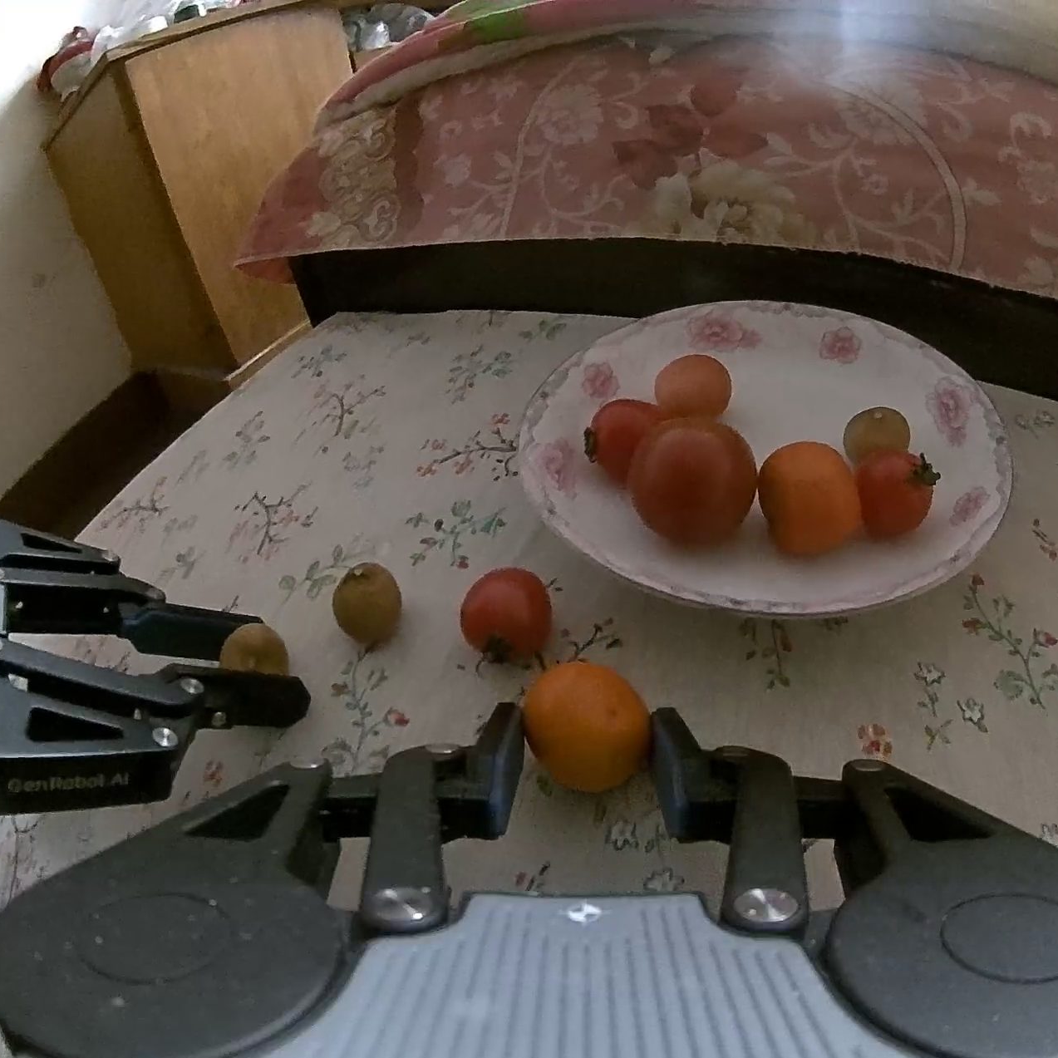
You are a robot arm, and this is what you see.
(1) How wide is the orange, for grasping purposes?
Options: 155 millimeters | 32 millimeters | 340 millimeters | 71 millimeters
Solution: 32 millimeters
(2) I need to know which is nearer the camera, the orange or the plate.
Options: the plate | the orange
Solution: the orange
